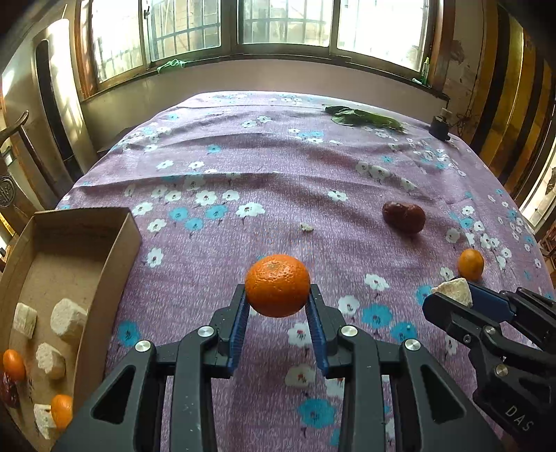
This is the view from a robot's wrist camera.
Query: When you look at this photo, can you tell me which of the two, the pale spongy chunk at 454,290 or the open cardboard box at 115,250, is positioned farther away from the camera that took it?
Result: The open cardboard box.
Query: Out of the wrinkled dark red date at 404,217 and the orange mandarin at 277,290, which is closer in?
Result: The orange mandarin.
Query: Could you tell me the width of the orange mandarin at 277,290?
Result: Approximately 3.4 cm.
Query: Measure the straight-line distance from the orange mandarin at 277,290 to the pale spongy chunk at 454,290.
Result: Approximately 10.6 cm.
